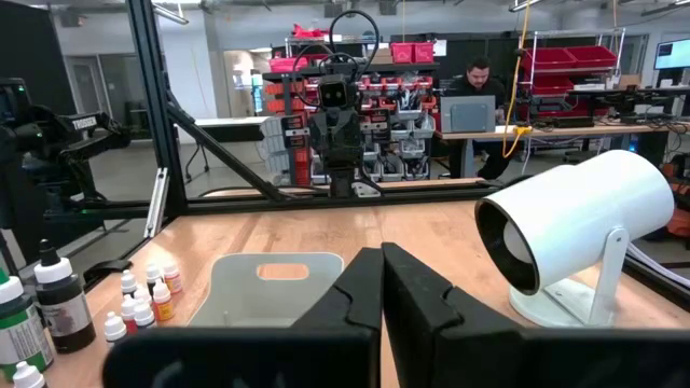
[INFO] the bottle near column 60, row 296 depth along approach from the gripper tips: 7.5 in
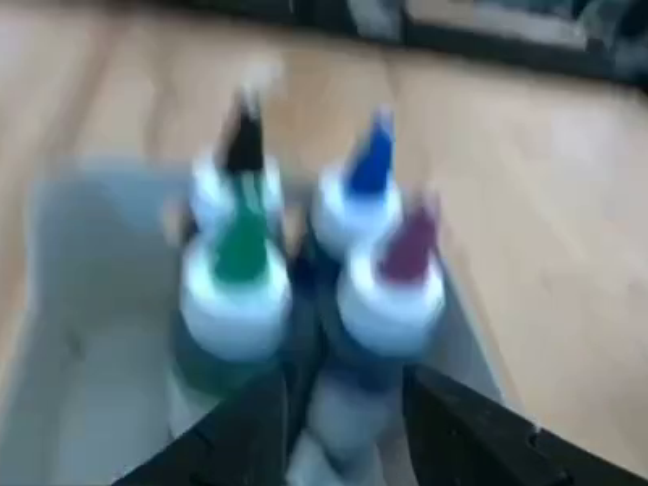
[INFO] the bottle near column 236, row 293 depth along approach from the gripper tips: 1.1 in
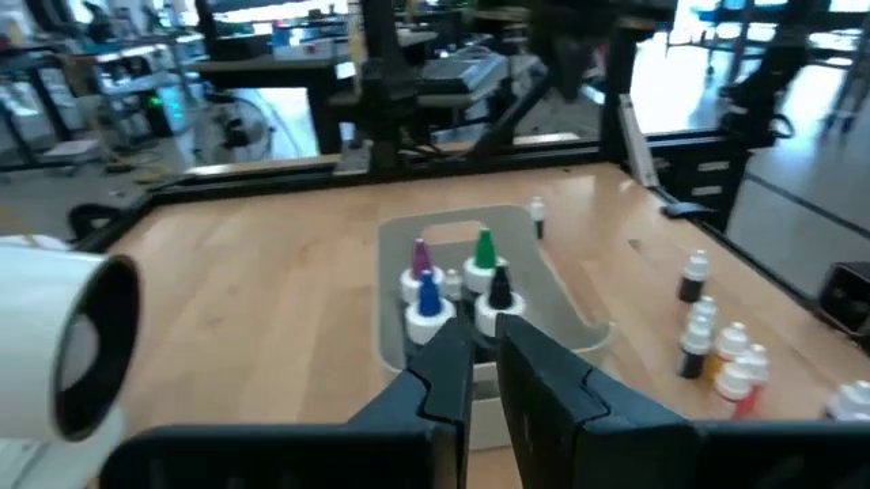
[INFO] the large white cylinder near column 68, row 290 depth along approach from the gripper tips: 4.2 in
